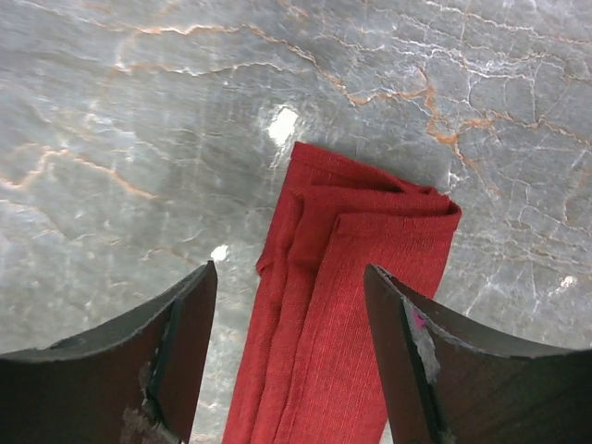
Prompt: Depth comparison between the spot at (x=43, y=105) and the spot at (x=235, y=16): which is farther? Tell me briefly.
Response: That would be the spot at (x=43, y=105).

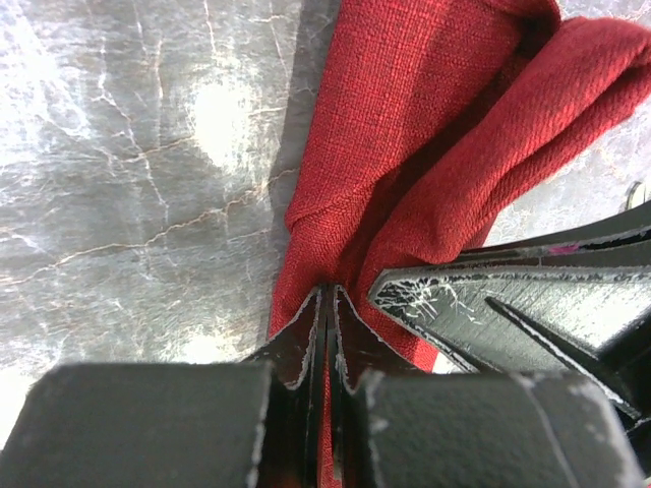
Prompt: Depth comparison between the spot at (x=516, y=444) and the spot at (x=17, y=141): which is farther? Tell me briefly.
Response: That would be the spot at (x=17, y=141).

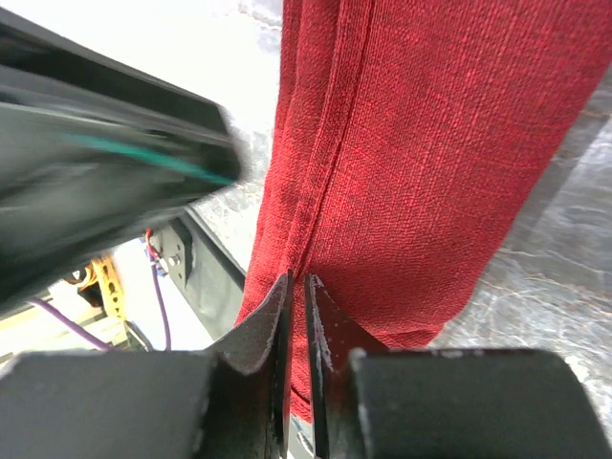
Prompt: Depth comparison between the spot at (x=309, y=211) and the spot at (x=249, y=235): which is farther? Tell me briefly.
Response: That would be the spot at (x=249, y=235).

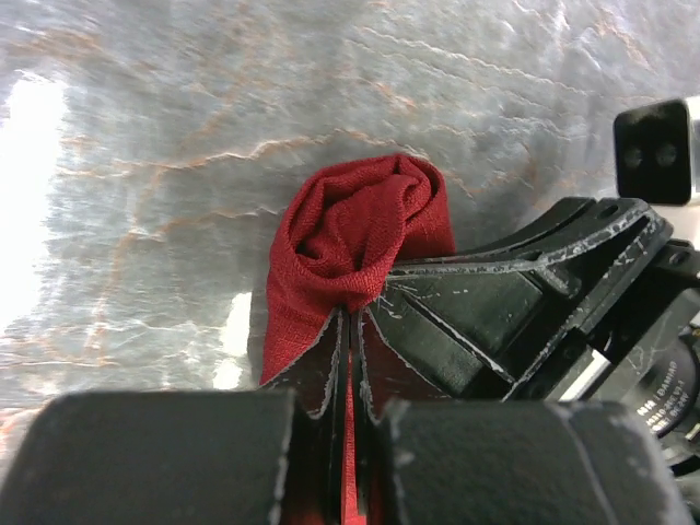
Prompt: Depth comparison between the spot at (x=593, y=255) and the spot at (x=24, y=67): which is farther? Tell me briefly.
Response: That would be the spot at (x=593, y=255).

